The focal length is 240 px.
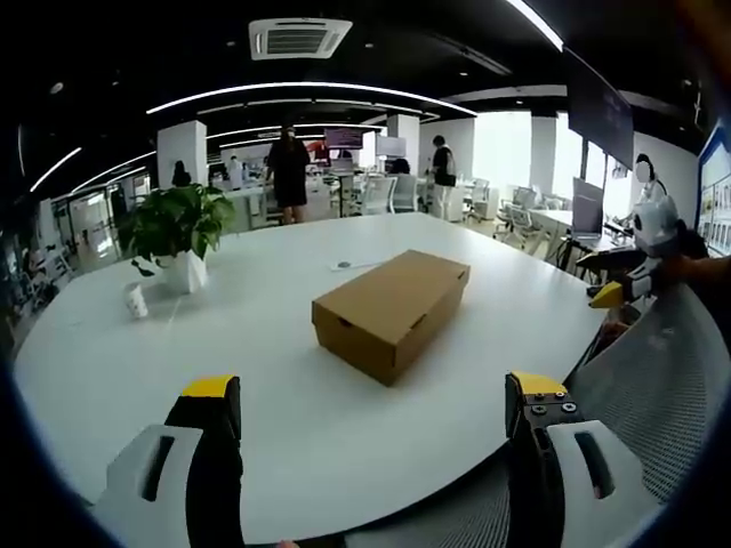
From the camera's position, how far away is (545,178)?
3.863 m

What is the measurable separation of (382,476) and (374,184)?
2.808 metres

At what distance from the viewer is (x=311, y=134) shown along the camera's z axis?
6.054m

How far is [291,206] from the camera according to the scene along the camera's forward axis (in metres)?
2.836

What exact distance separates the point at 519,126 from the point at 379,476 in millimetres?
6173

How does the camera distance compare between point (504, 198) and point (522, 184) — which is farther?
point (504, 198)

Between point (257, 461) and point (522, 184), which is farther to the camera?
point (522, 184)

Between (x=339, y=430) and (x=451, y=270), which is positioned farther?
(x=451, y=270)

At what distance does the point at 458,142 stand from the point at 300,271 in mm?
6635

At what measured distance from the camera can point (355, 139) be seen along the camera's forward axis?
336.8 cm

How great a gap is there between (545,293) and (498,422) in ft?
1.493

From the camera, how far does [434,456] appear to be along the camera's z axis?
0.219 metres

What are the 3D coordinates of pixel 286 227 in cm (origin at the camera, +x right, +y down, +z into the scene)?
(-43.0, -21.6, 111.6)

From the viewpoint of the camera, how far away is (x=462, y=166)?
5.764 metres

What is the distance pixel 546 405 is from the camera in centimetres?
6.6

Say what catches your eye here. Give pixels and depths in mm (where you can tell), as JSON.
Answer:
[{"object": "big white round table", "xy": [274, 388], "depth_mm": 309}, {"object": "potted green plant", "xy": [177, 234], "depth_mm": 441}, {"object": "small white cup", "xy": [136, 303]}, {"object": "closed brown cardboard shoe box", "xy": [391, 311], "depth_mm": 344}]

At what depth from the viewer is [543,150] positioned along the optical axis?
370.0cm

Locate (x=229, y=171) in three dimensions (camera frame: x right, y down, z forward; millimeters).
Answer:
(-3494, -2410, 4695)
